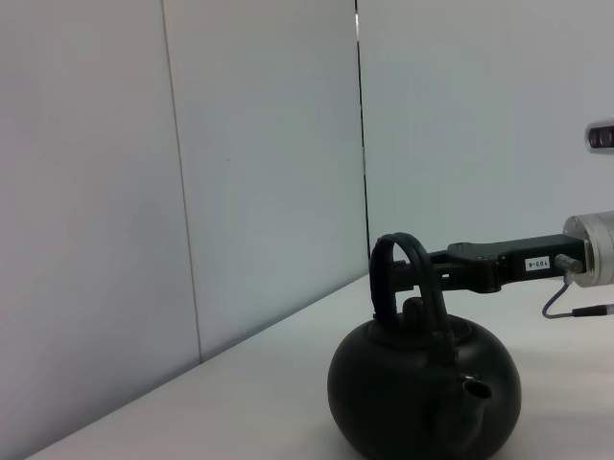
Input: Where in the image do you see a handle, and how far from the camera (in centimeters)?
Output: (384, 284), 41 centimetres
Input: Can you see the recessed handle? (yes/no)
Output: No
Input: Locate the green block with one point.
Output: Not found
